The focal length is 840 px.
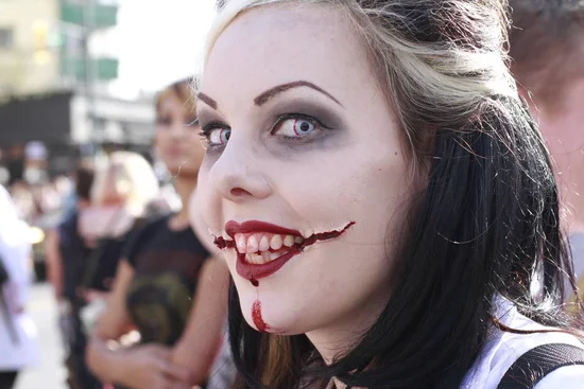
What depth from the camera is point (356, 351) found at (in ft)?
4.44

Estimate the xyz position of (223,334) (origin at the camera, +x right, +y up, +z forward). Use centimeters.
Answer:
(-23, -47, 282)

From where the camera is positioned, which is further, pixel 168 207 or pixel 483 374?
pixel 168 207

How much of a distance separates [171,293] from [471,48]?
6.36 ft

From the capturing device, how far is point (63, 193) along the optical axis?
783 inches

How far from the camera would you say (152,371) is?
9.72ft

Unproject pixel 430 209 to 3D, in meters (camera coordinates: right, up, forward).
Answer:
(0.22, -0.02, 1.33)

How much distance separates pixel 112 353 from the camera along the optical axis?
3.23m

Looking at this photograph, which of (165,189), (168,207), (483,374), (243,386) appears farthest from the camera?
(165,189)

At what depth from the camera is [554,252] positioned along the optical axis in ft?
4.89

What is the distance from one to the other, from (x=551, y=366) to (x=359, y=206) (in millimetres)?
367

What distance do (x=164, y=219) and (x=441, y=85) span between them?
2287 millimetres

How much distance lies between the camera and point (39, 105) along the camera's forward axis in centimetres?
2511

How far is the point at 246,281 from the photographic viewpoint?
4.58 ft

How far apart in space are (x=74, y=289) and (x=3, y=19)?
1515 inches

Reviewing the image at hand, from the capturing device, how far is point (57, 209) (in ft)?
59.7

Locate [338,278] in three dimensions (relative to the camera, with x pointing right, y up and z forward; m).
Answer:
(0.07, -0.13, 1.33)

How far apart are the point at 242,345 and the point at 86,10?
2613cm

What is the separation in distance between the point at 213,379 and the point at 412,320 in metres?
1.29

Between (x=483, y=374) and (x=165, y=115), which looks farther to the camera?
(x=165, y=115)

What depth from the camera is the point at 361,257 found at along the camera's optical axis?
1.33 m

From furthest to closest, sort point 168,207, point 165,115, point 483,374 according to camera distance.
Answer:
point 168,207 → point 165,115 → point 483,374

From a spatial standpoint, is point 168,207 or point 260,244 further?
point 168,207
